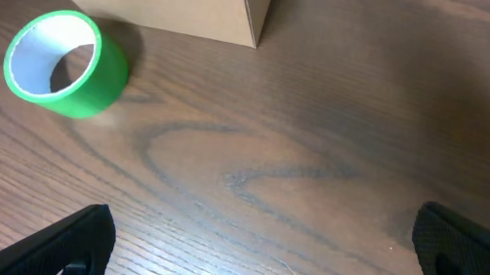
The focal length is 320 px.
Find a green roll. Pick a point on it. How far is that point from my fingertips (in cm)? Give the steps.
Where the fingertips would meet: at (260, 227), depth: about 9.5 cm
Green roll: at (63, 30), depth: about 30.2 cm
Forward = object depth - fingertip depth = 30.2 - 9.5 = 20.7 cm
Right of the fingertips: about -19.0 cm
Down from the fingertips: about -11.3 cm
Total distance = sqrt(forward^2 + right^2 + down^2) = sqrt(20.7^2 + (-19.0)^2 + (-11.3)^2) = 30.3 cm
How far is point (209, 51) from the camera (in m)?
0.317
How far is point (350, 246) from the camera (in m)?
0.254
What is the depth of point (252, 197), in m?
0.272
